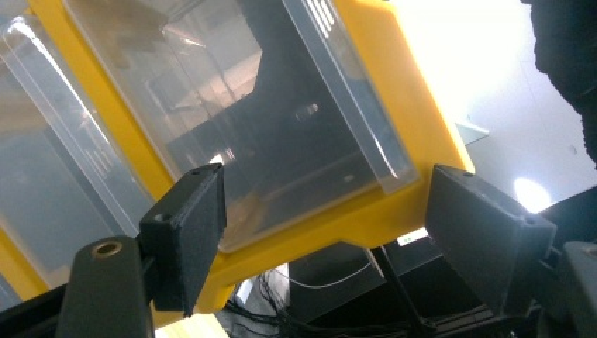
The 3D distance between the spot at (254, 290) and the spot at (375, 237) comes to 69.1 in.
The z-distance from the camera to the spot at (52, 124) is 4.7 in.
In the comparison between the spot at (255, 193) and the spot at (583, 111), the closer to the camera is the spot at (255, 193).
